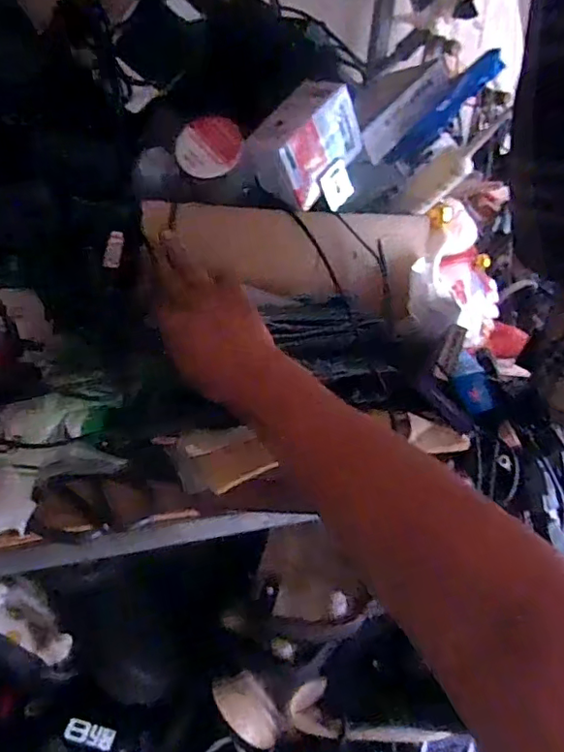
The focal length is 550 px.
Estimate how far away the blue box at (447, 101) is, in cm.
64.5
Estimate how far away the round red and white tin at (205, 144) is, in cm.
53.6
